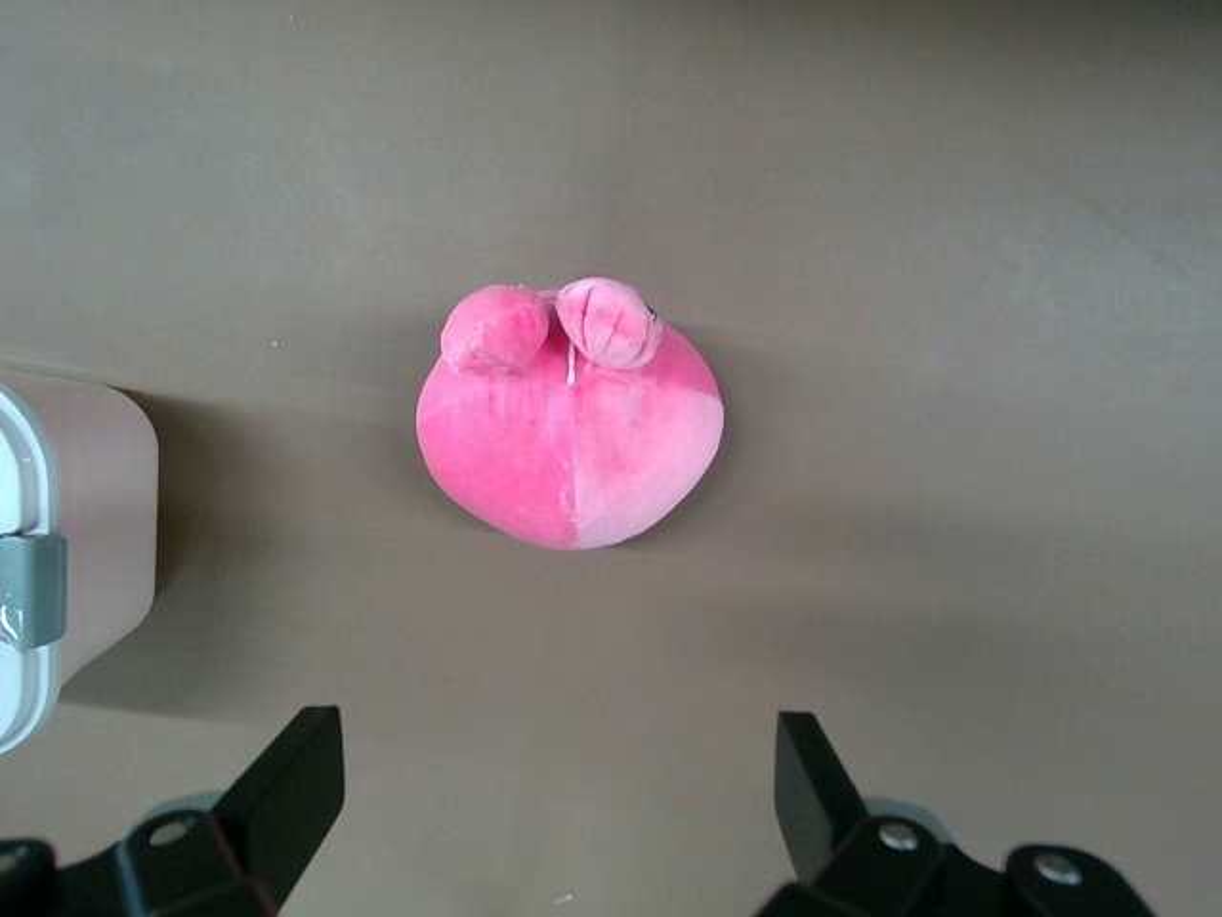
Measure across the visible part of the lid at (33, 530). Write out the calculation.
Actual size ≈ 19.0 cm
Endpoints: (33, 415), (33, 732)
Apparent size = 732 - 415 = 317 px
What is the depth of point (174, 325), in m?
0.532
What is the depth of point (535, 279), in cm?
51.8
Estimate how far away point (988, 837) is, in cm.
58.1
